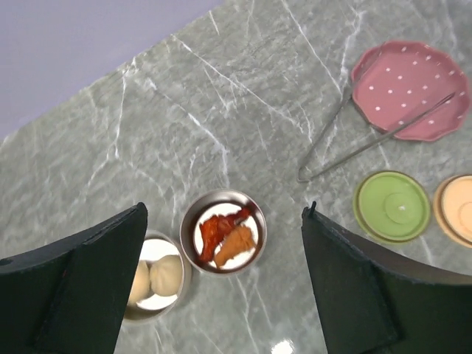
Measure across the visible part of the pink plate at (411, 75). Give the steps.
Physical span: about 17.2 cm
Edges: (369, 68), (464, 118)
Span in the image = sqrt((464 - 369)^2 + (118 - 68)^2) = 107 px
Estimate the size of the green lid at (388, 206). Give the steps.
Physical span: about 11.1 cm
Edges: (354, 214), (427, 199)
Span in the image = sqrt((427 - 354)^2 + (214 - 199)^2) = 75 px
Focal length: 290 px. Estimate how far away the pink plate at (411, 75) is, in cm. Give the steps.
Distance from the camera = focal length * physical span / span in the image = 290 * 17.2 / 107 = 46.6 cm
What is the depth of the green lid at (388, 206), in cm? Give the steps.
Distance from the camera = focal length * physical span / span in the image = 290 * 11.1 / 75 = 42.9 cm
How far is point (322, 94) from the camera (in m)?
0.508
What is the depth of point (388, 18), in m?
0.553
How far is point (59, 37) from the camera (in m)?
0.443
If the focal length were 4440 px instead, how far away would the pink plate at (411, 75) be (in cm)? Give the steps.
Distance from the camera = focal length * physical span / span in the image = 4440 * 17.2 / 107 = 713.7 cm
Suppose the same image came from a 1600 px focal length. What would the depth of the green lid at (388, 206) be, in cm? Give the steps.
Distance from the camera = focal length * physical span / span in the image = 1600 * 11.1 / 75 = 236.8 cm
